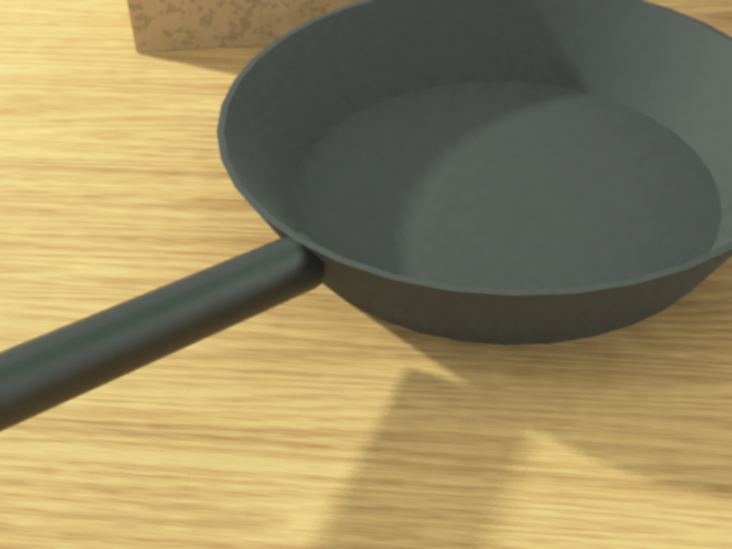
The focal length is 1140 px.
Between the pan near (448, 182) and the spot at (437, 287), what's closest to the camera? the spot at (437, 287)
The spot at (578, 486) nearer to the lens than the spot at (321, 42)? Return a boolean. true
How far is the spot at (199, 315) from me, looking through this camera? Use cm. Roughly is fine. 37 centimeters
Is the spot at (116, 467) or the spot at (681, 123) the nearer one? the spot at (116, 467)
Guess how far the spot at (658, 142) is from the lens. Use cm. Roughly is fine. 52 centimeters
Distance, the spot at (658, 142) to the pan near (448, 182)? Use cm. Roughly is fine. 10 centimeters
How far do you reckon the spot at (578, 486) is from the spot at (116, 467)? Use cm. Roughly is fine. 16 centimeters
